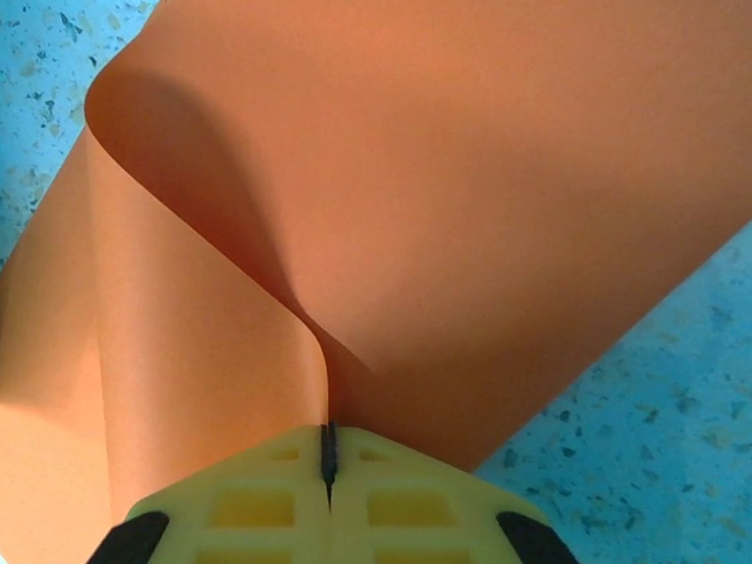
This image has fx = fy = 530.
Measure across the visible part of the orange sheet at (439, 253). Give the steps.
True size ≈ 13.0 cm
Endpoints: (14, 253), (709, 253)
Apparent size = 709 − 14 = 695 px
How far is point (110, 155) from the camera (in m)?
0.102
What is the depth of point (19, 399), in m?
0.119
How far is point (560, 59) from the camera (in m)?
0.078
